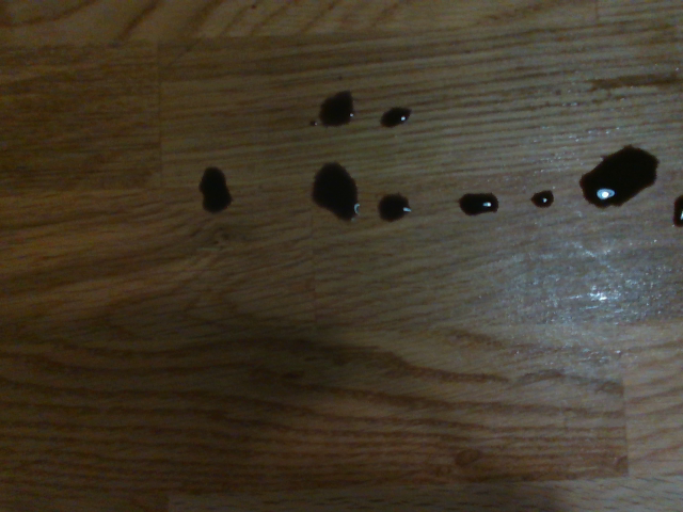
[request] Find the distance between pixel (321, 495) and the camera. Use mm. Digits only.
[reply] 219
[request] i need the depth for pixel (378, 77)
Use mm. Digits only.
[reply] 228
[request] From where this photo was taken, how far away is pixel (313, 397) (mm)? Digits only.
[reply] 221
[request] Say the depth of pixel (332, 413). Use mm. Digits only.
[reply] 221
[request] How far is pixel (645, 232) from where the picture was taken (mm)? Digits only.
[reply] 223
